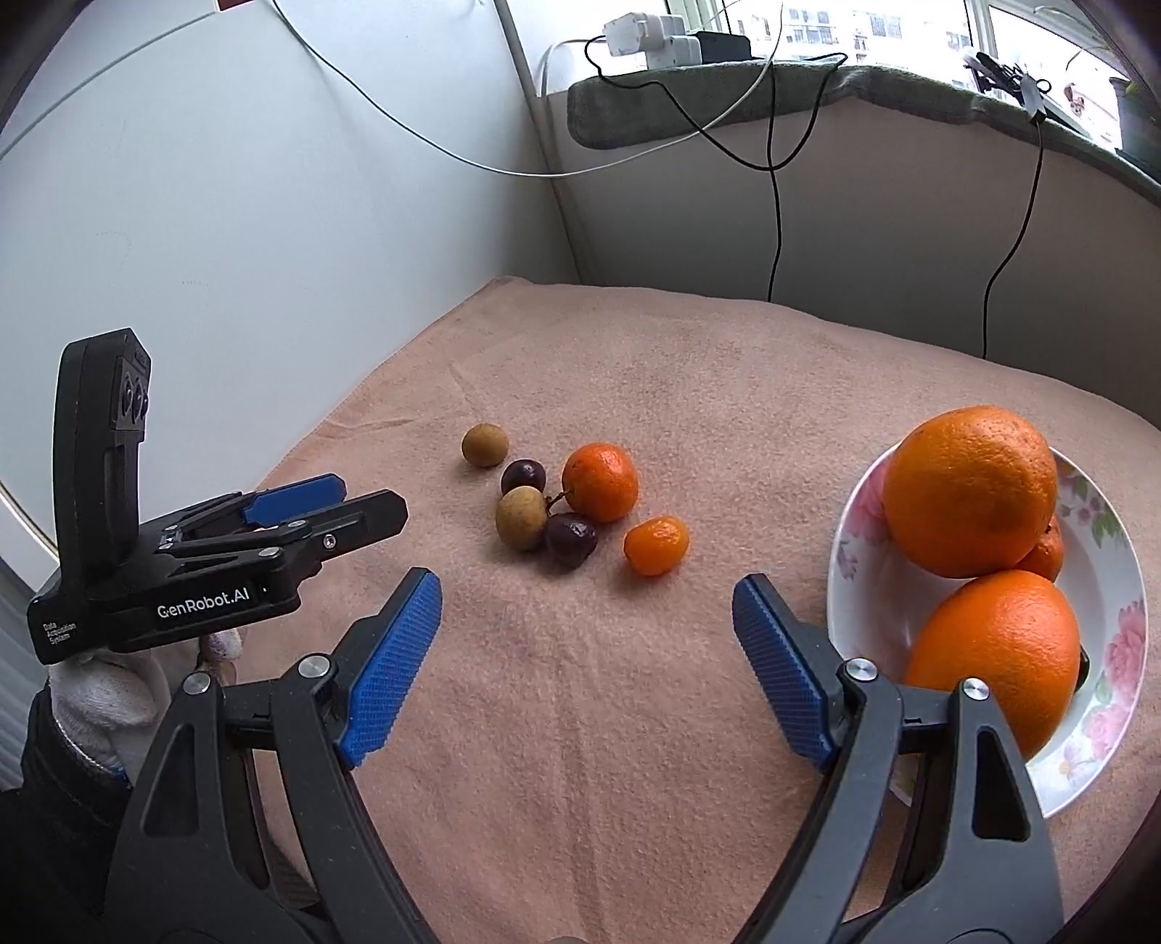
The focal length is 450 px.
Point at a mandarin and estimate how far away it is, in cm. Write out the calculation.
Pixel: (600, 481)
Opposite edges: (587, 443), (614, 522)
Size in pixels = √((614 − 587)² + (522 − 443)²) = 83 px
Actual size ≈ 3.8 cm
Distance from the camera = focal length × actual size / size in pixels = 450 × 3.8 / 83 = 20.6 cm
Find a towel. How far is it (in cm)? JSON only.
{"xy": [580, 727], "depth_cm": 14.5}
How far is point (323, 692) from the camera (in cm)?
6.2
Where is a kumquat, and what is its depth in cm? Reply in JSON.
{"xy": [656, 545], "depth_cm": 17.7}
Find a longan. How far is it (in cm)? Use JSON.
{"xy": [520, 518], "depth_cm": 20.2}
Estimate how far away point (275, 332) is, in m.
0.270
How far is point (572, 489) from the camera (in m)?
0.203
